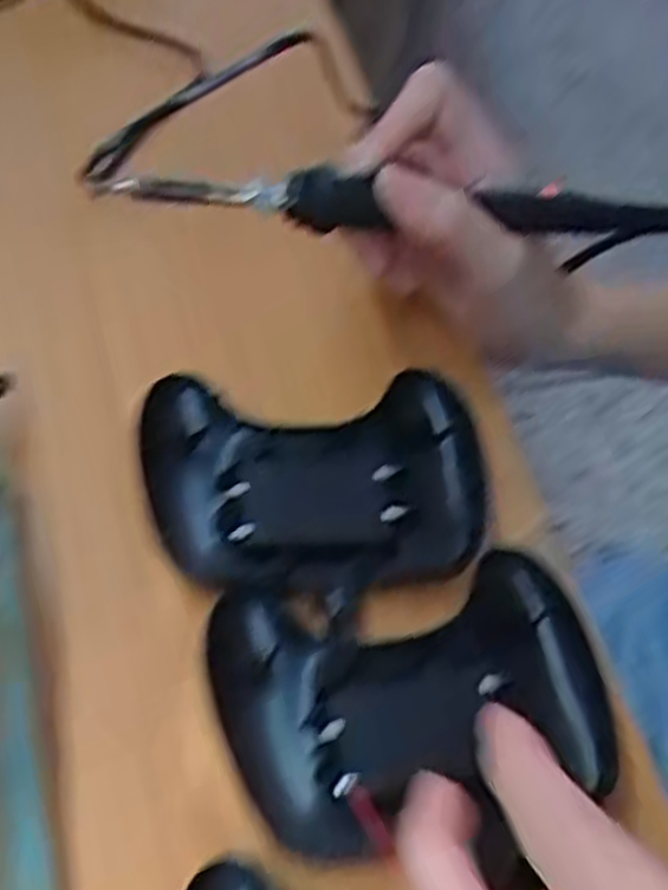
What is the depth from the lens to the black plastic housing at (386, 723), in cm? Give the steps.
Edges: (228, 746), (594, 656)
Actual size across the line of sight ~ 12.1 cm
Size in the image = sqrt((594 - 228)**2 + (746 - 656)**2) = 377 px
Focal length ~ 940 px
Distance = focal length * actual size / size in the image = 940 * 12.1 / 377 = 30.2 cm
